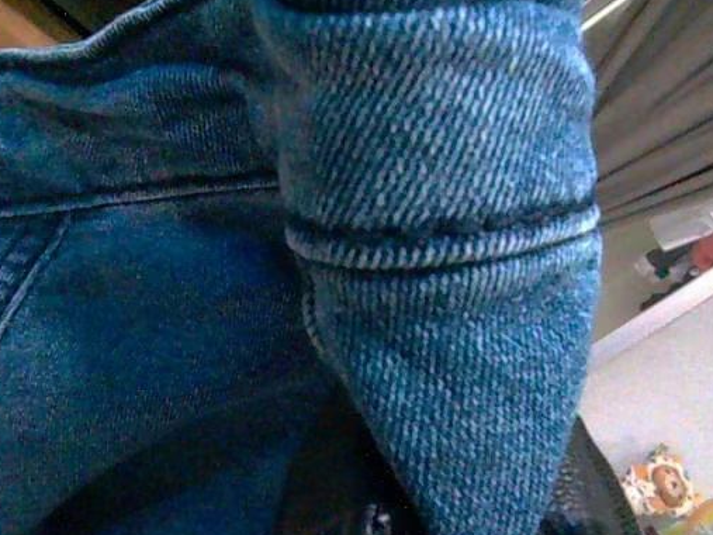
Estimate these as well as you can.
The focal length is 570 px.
Point to the jeans.
[439, 271]

In this picture, how far from the camera is pixel [571, 86]?
about 0.062 meters

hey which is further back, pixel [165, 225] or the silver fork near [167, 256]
no silver fork visible

What distance separates pixel [44, 354] from the camera?
about 0.114 meters

